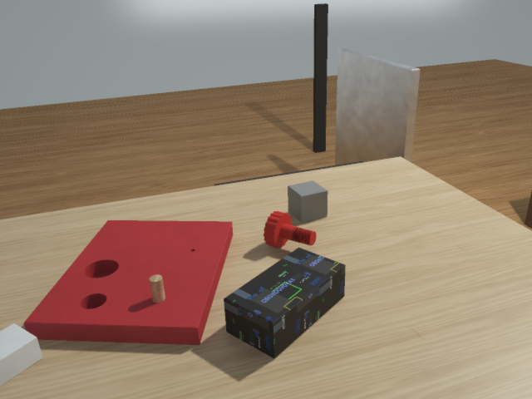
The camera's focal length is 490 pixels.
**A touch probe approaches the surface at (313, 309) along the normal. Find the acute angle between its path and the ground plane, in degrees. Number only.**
0

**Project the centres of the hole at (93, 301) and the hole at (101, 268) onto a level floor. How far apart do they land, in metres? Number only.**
0.053

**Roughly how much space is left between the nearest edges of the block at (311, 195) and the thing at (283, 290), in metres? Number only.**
0.114

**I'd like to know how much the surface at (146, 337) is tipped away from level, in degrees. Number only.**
90

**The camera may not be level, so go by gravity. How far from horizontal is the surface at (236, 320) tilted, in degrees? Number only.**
90

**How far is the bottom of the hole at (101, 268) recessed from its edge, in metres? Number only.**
0.015

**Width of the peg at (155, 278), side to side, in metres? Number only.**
0.011

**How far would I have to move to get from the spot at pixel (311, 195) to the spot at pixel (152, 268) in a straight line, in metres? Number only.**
0.203

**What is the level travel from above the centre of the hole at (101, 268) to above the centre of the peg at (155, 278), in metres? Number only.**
0.083

